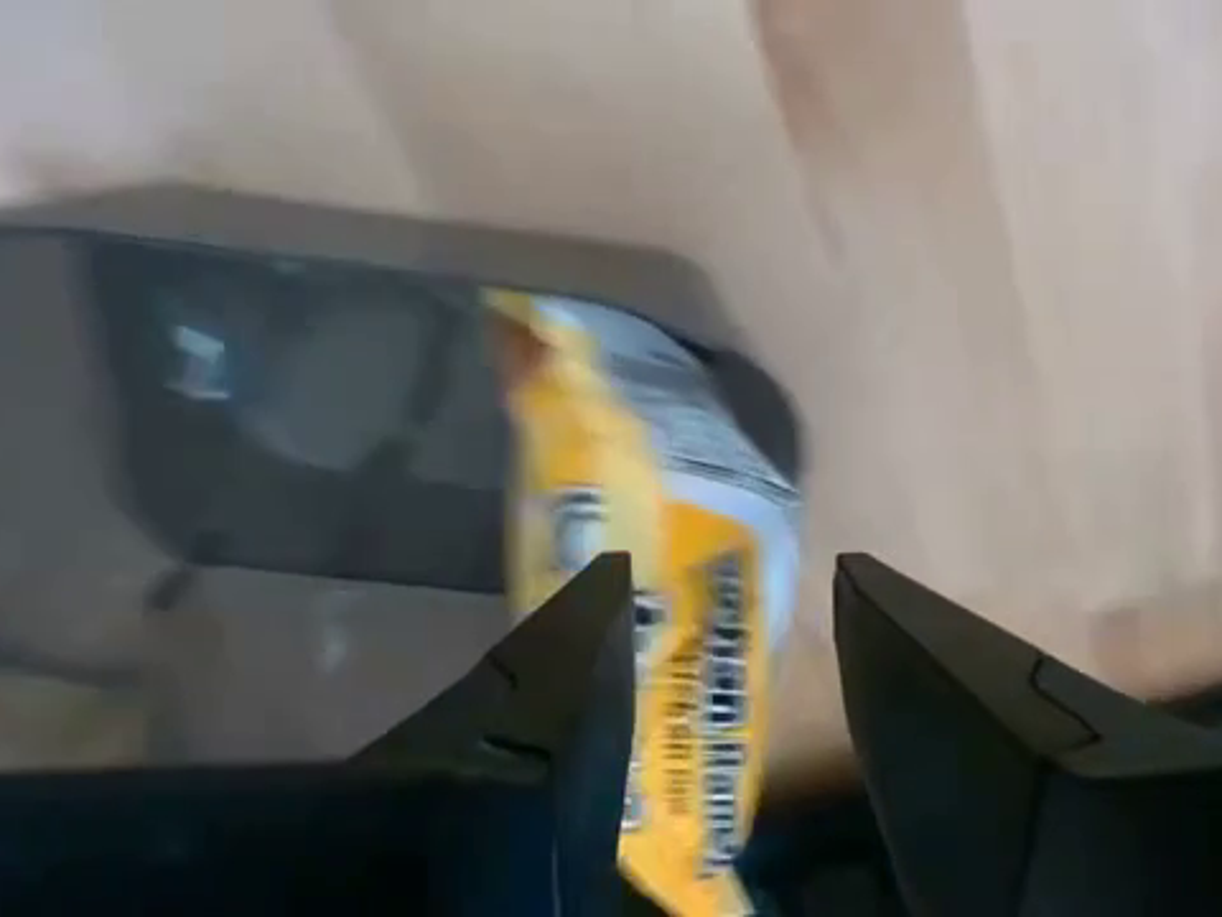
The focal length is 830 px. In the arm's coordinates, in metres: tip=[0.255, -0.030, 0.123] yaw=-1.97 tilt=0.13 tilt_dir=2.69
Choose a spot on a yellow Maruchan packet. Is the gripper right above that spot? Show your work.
Yellow Maruchan packet: at (670, 574)
Spot straight below the gripper: (724, 427)
Offset right in the image ~ -0.010 m
Offset up in the image ~ -0.022 m
Image right, in the arm's axes = (cos(yaw), sin(yaw)) = (cos(-1.97), sin(-1.97)) = (-0.389, -0.921)
Image up, in the arm's axes = (-sin(yaw), cos(yaw)) = (0.921, -0.389)
Move = offset right * image right + offset up * image up = -0.010 * (-0.389, -0.921) + (-0.022) * (0.921, -0.389) = (-0.016, 0.018) m
Target = tip + move = (0.255, -0.030) + (-0.016, 0.018) = (0.239, -0.012) m
Length of the move = sqrt((-0.016)**2 + 0.018**2) = 0.024 m
Lined up (within 0.02 m)? 0.024 >= 0.02, so no
